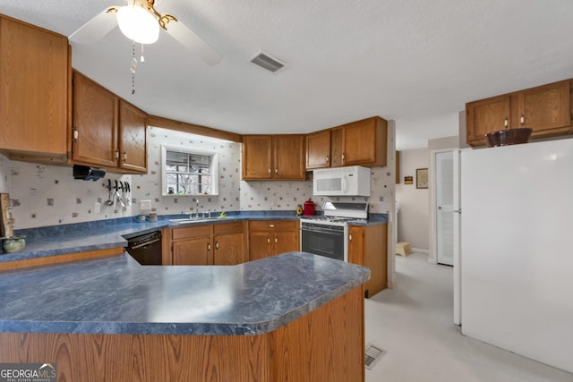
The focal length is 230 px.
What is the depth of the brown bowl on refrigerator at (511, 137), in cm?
189.4
